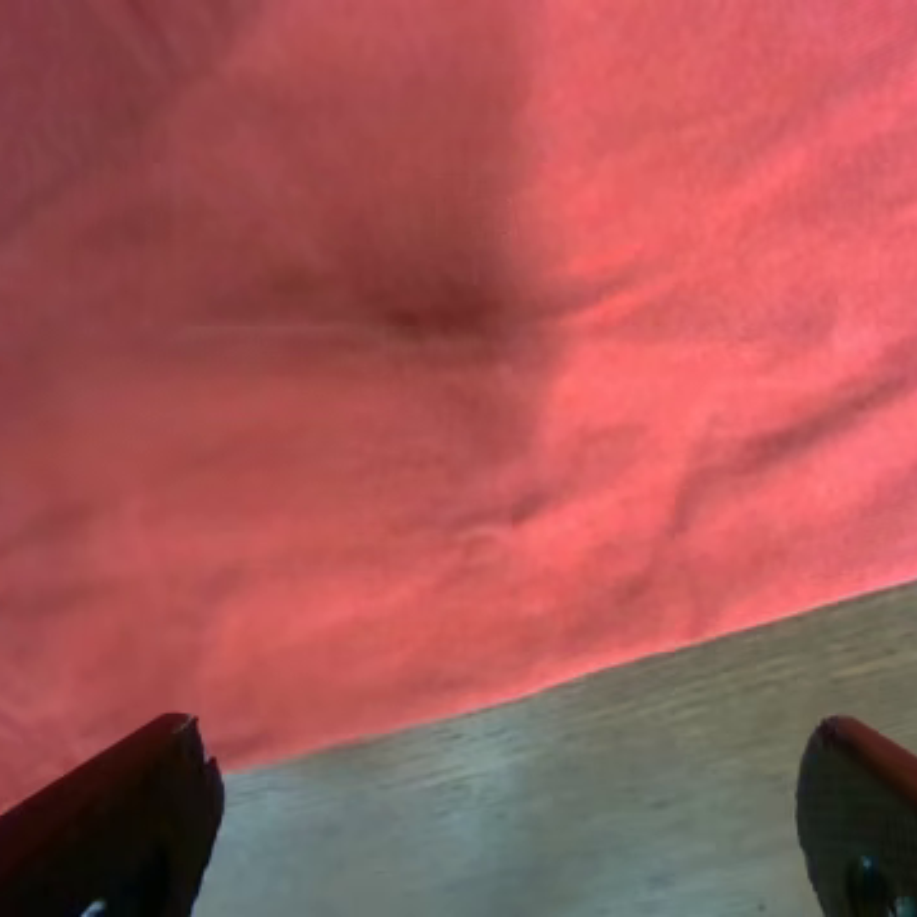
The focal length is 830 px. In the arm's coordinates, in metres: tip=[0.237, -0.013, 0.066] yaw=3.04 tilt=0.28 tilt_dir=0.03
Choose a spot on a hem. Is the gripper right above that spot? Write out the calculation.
Hem: pixel (571, 655)
Spot straight below the gripper: (614, 464)
Gap right in the picture ~ -0.006 m
Gap up in the picture ~ -0.050 m
Picture right, in the arm's axes = (cos(yaw), sin(yaw)) = (cos(3.04), sin(3.04)) = (-0.995, 0.101)
Picture up, in the arm's axes = (-sin(yaw), cos(yaw)) = (-0.101, -0.995)
Move = gap right * picture right + gap up * picture up = -0.006 * (-0.995, 0.101) + (-0.050) * (-0.101, -0.995) = (0.011, 0.049) m
Goal = tip + move = (0.237, -0.013) + (0.011, 0.049) = (0.248, 0.036) m
Length of the move = sqrt(0.011**2 + 0.049**2) = 0.050 m
Lined up (within 0.02 m)? 0.050 >= 0.02, so no
